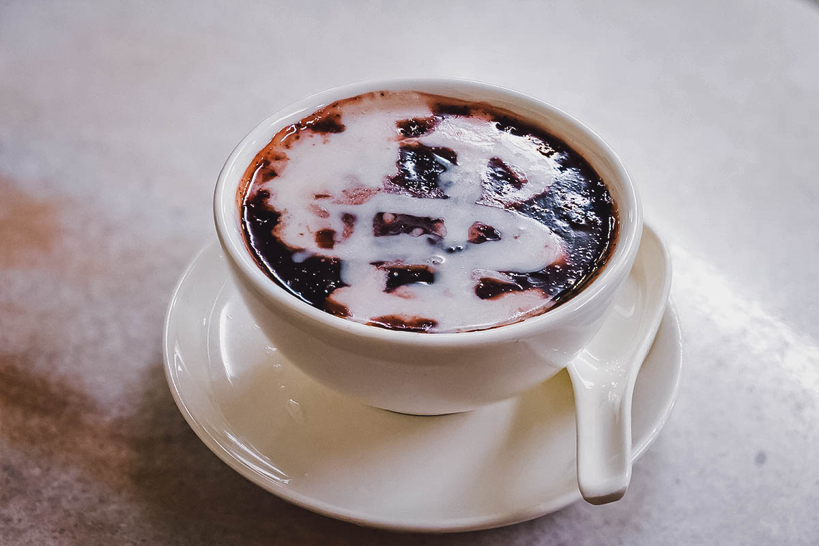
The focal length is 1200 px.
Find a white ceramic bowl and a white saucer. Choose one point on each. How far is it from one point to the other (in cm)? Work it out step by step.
White ceramic bowl: at (413, 353), depth ≈ 30.0 cm
White saucer: at (377, 440), depth ≈ 34.0 cm
Offset across the image ≈ 2.9 cm
Depth offset = 34.0 - 30.0 = 4.0 cm
Total distance = sqrt(offset across the image^2 + depth offset^2) = sqrt(2.9^2 + 4.0^2) = 4.9 cm
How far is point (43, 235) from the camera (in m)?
0.437
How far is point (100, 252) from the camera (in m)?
0.432
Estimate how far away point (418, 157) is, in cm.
36.7
